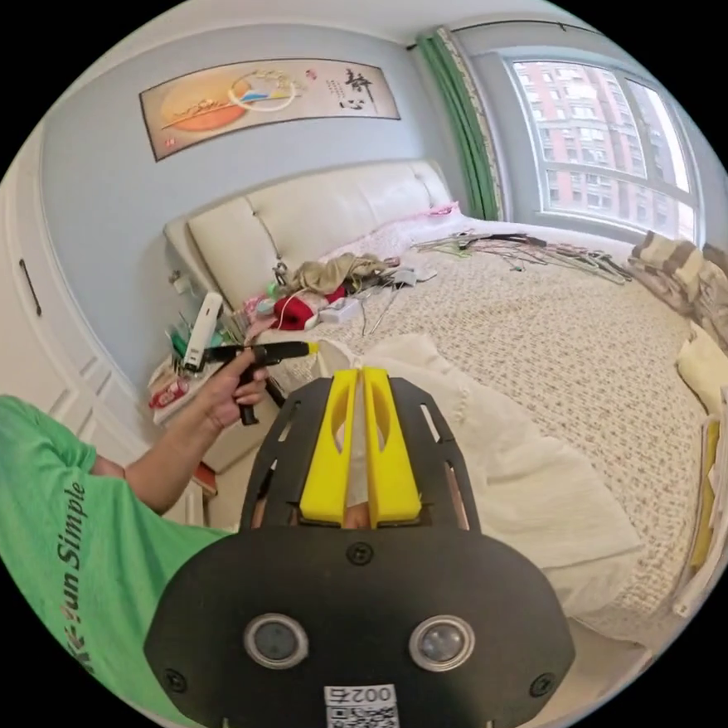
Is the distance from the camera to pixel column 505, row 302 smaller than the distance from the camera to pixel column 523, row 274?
Yes.
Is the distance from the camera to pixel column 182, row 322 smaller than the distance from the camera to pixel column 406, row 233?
Yes.
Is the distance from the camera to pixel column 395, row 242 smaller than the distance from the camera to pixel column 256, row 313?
No.
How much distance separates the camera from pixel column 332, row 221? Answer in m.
1.4m.
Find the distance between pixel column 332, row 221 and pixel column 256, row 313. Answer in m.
0.8m.
